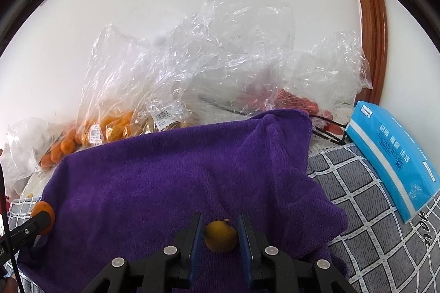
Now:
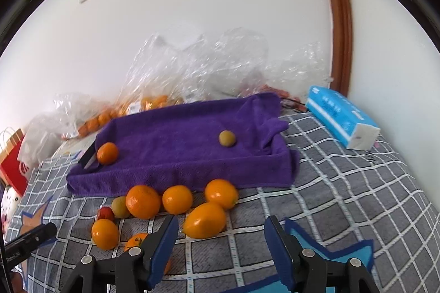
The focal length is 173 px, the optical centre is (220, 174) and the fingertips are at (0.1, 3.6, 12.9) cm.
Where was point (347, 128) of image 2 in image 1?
[414, 195]
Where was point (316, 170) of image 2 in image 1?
out of view
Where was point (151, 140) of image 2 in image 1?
[103, 207]
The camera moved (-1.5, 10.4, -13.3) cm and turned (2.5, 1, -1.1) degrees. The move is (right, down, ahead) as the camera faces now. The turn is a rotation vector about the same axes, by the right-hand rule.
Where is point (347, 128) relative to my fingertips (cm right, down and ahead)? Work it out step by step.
Same point in image 1: (414, 195)
Lens distortion: too large to triangulate
Depth by eye ≈ 22.0 cm
Right of the camera ≈ 20.7 cm
Down from the camera ≈ -7.6 cm
Offset = (right, down, depth) - fingertips = (20.7, -7.6, 22.0) - (0.1, 3.6, 12.9) = (20.6, -11.2, 9.1) cm
Between the fingers? no
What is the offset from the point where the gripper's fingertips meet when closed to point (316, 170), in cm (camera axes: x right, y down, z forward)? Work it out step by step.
Same point in image 1: out of view, so can't triangulate
Depth by eye ≈ 19.6 cm
Right of the camera ≈ 12.2 cm
Down from the camera ≈ -0.5 cm
Offset = (right, down, depth) - fingertips = (12.2, -0.5, 19.6) - (0.1, 3.6, 12.9) = (12.1, -4.1, 6.7) cm
Between the fingers? no
